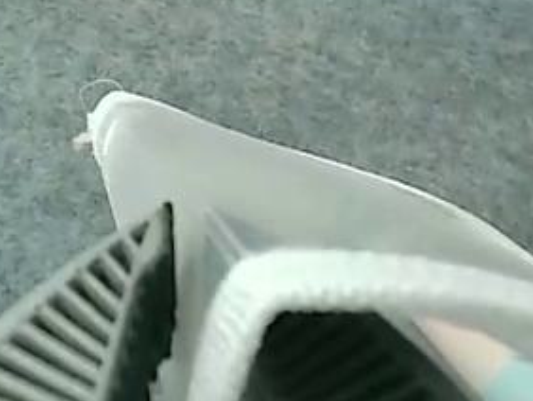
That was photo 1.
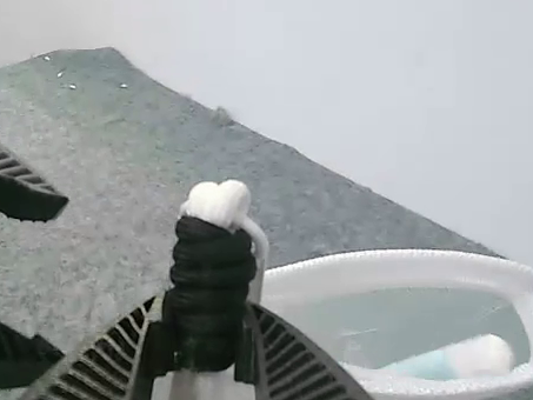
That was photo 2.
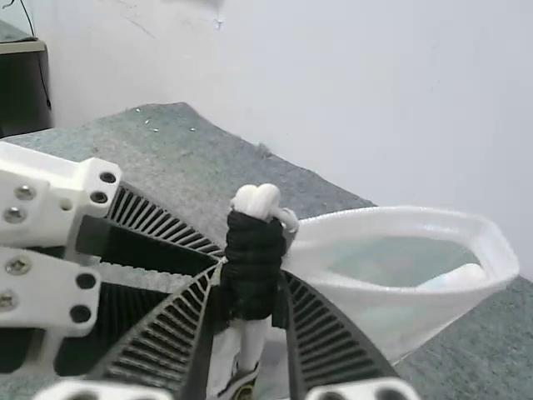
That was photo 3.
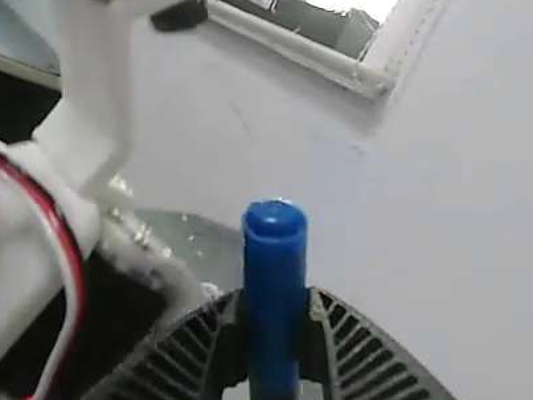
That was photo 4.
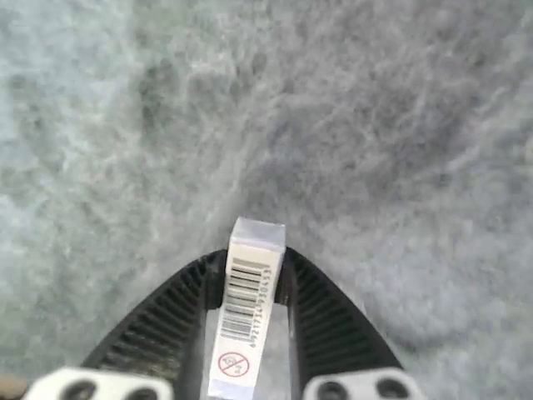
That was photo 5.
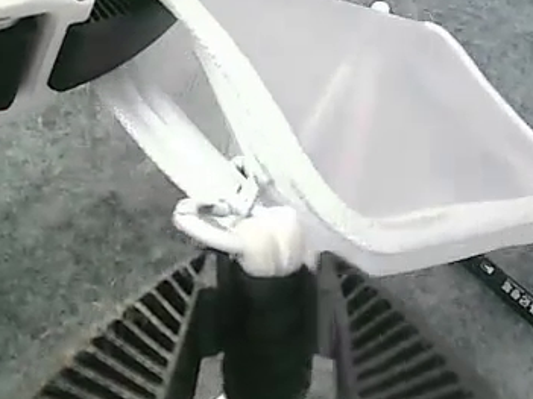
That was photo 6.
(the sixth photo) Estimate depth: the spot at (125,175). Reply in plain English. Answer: The spot at (125,175) sits 321 mm from the camera.
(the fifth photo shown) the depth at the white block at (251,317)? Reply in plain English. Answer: The white block at (251,317) is at a depth of 125 mm.
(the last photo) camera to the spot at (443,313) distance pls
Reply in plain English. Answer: The photo places the spot at (443,313) at a depth of 302 mm.
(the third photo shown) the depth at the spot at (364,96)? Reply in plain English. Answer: The spot at (364,96) lies at roughly 517 mm from the camera.
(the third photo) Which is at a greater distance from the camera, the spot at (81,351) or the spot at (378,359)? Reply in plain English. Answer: Out of the spot at (81,351) and the spot at (378,359), the one further from the camera is the spot at (81,351).
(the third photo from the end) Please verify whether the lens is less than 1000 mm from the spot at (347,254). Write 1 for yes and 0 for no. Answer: 1
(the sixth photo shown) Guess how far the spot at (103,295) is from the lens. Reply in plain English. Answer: The camera sees the spot at (103,295) at a depth of 295 mm.
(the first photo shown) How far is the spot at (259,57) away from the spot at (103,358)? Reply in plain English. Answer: The segment joining the spot at (259,57) and the spot at (103,358) has a length of 222 mm.
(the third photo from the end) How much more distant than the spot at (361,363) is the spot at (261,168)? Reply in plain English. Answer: The spot at (261,168) is farther from the camera than the spot at (361,363) by 715 mm.
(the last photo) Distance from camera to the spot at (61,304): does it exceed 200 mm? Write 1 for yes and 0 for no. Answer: 1
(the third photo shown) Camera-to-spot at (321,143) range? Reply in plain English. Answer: The camera sees the spot at (321,143) at a depth of 558 mm.
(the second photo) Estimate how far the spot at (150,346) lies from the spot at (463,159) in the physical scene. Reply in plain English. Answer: Measured in 3D, the distance from the spot at (463,159) to the spot at (150,346) is 435 mm.
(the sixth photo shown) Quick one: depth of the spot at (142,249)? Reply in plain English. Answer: Looking through the camera, the spot at (142,249) is about 305 mm away.
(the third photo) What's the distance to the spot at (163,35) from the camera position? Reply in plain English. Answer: Along the camera's viewing axis, the spot at (163,35) is 760 mm out.
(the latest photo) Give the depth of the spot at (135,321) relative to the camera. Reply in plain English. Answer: The estimated depth of the spot at (135,321) from the camera is 106 mm.
